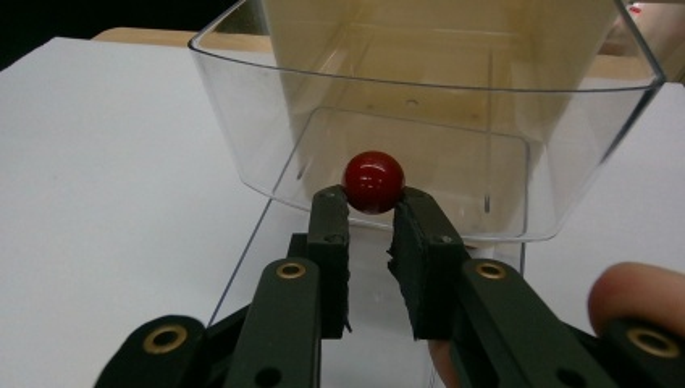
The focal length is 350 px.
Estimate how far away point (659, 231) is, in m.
0.236
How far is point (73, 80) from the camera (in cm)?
45.3
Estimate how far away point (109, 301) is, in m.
0.235
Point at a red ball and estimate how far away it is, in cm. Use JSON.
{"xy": [372, 181], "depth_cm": 10.2}
